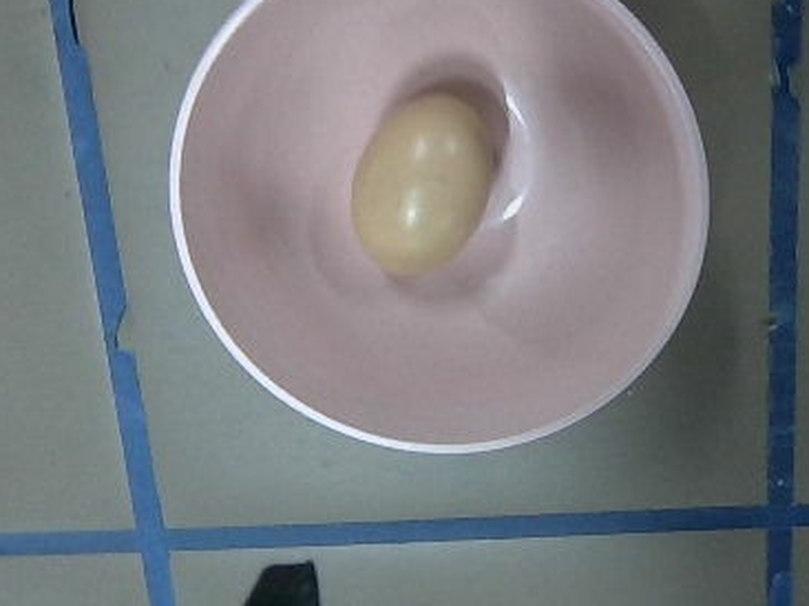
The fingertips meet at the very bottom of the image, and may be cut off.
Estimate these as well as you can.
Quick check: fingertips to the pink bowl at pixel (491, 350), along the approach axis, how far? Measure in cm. approx. 17.5 centimeters
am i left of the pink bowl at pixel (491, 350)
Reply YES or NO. NO
